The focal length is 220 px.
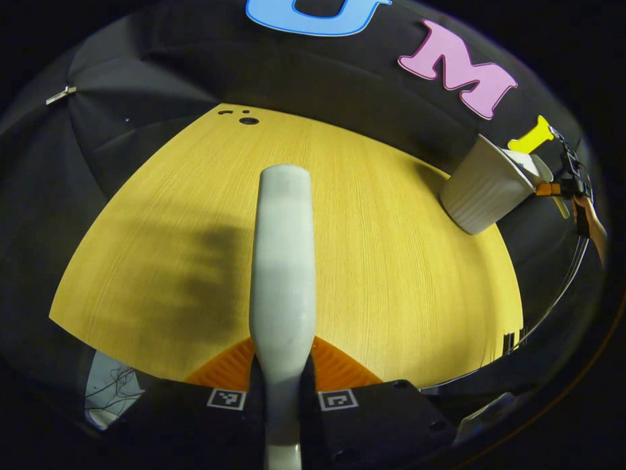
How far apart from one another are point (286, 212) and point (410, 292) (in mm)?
279

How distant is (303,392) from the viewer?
0.077 meters

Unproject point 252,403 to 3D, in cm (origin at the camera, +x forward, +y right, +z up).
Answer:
(6.0, -2.2, -8.0)

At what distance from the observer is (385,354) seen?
0.777 feet

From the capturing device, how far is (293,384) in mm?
87

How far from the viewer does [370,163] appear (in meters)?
0.517

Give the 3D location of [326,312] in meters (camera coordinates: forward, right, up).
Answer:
(0.250, 0.019, -0.109)

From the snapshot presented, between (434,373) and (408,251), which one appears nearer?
(434,373)

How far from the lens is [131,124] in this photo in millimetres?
364

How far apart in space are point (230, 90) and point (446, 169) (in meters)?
0.782

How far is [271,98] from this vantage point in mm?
488

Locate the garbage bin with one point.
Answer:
[485, 189]

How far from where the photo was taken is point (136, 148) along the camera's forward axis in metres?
0.420

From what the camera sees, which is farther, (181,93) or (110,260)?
(181,93)

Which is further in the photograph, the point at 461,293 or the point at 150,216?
the point at 461,293

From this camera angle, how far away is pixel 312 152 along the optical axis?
463 mm

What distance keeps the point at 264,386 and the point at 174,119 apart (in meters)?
0.716

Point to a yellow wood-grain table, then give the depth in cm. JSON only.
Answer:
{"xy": [387, 276], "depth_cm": 31.8}

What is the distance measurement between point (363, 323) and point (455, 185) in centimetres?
45.5
